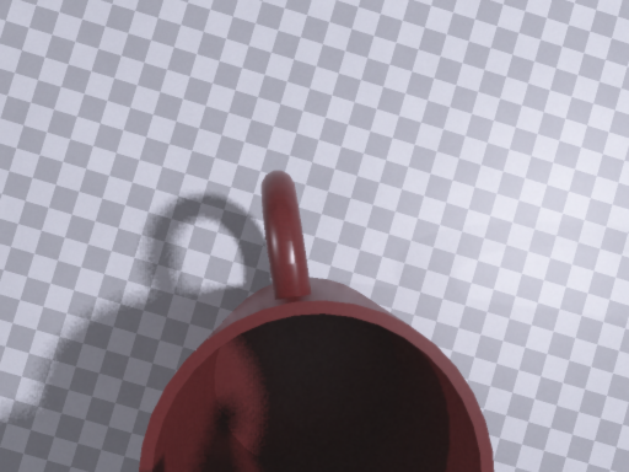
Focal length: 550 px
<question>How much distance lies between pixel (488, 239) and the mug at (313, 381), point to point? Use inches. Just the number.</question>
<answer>3.7</answer>
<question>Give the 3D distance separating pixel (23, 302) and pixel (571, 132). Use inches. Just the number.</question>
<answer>9.4</answer>
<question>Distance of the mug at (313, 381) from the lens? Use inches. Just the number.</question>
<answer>8.9</answer>
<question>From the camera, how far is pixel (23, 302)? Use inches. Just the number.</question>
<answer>8.9</answer>
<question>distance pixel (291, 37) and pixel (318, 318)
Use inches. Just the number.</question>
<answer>4.6</answer>
